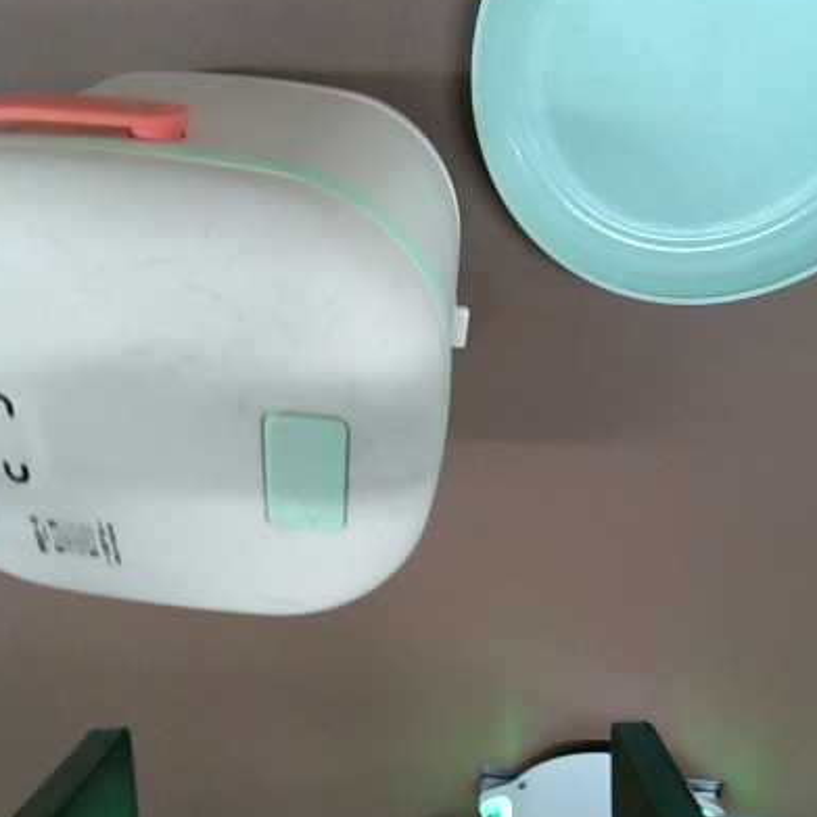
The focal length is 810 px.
Follow the gripper's pointing line: does it get within 2 in of the cooker located at x=153, y=356?
no
How far forward must the end effector still travel before its fingertips come level with the cooker located at x=153, y=356?
3.2 in
